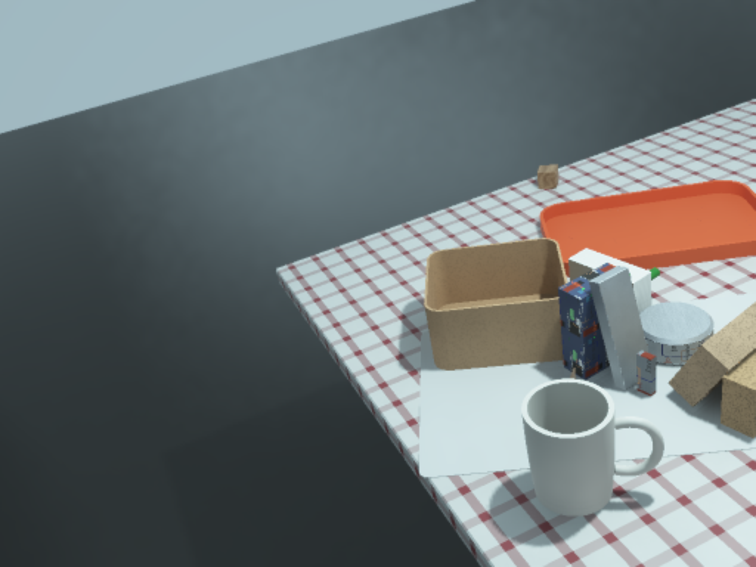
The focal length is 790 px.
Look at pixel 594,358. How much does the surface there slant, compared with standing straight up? 0 deg
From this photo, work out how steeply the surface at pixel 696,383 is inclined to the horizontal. 90 deg
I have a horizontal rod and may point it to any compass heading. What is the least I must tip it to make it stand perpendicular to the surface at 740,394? 0 deg
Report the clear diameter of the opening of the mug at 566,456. 0.072 m
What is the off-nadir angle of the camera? 60 deg
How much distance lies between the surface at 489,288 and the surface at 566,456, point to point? 0.398 m
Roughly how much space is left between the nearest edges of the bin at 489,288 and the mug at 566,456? 0.162 m
